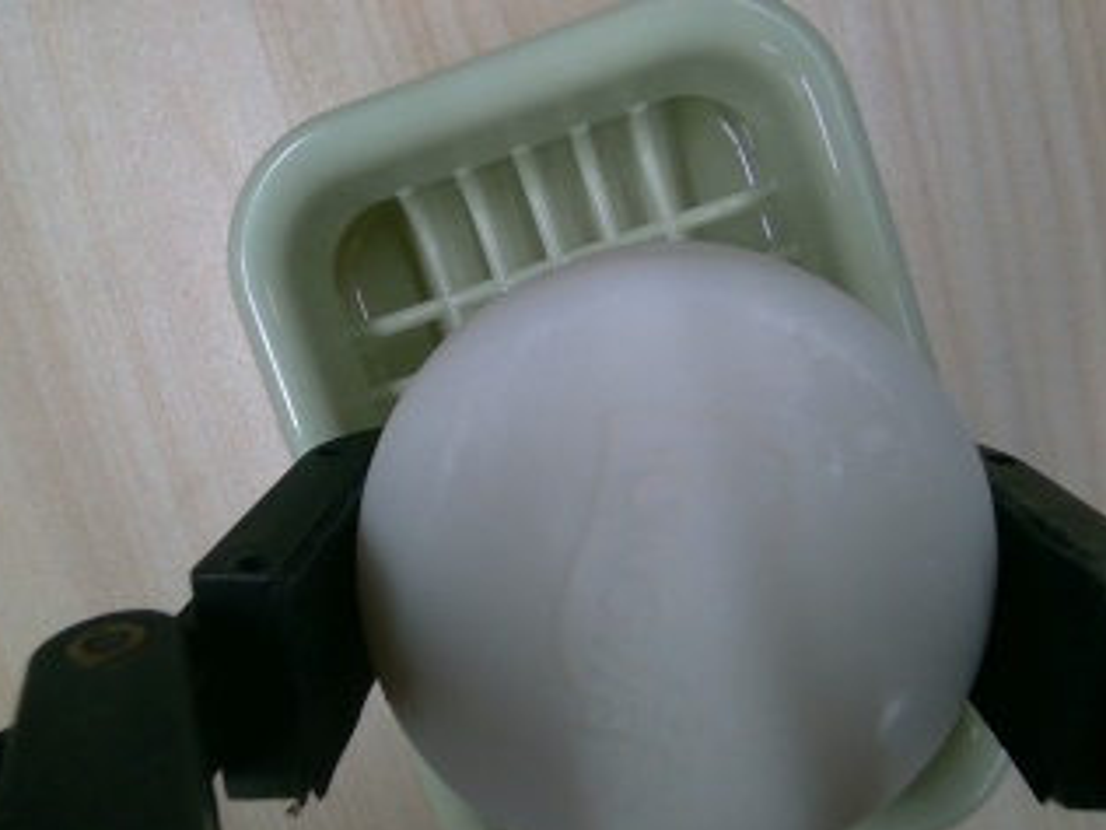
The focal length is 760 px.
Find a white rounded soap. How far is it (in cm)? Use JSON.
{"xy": [677, 523], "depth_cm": 6.5}
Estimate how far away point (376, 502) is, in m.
0.073
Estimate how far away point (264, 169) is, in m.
0.093
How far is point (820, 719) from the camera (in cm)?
6.8
